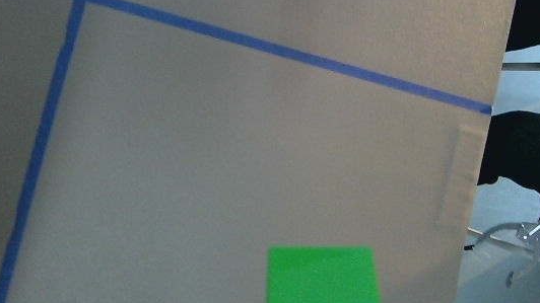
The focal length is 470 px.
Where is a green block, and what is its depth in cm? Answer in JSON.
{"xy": [322, 289], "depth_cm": 14.1}
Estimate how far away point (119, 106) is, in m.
0.394
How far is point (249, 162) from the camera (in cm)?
41.9
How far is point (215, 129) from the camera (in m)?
0.413
